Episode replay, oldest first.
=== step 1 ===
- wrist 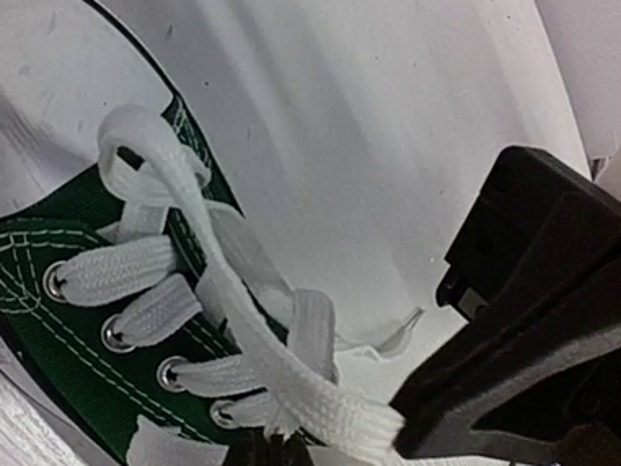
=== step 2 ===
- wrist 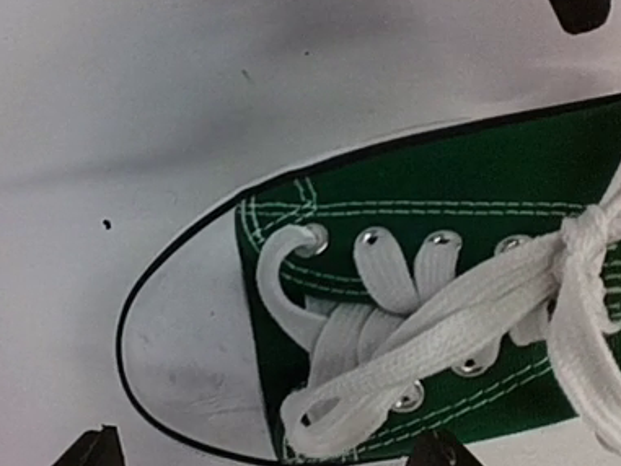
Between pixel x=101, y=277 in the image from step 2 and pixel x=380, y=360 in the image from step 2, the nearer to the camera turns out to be pixel x=380, y=360 in the image from step 2.
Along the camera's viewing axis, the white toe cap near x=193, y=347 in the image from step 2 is 14.5 cm out.
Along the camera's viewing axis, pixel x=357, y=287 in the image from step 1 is 25.8 cm out.
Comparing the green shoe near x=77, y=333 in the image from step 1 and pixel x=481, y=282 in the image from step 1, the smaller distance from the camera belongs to the green shoe near x=77, y=333 in the image from step 1.
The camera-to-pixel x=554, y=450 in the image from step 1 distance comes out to 13.3 cm.
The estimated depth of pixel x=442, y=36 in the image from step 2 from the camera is 16.7 cm.
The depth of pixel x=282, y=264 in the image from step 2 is 13.9 cm.
